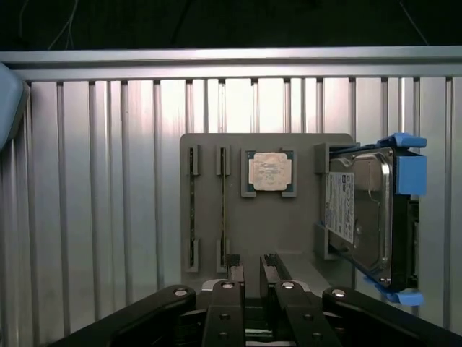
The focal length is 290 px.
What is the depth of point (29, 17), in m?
1.186
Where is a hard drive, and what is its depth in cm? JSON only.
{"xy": [371, 224], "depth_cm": 21.5}
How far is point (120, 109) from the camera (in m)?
0.348
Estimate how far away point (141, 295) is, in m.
0.349
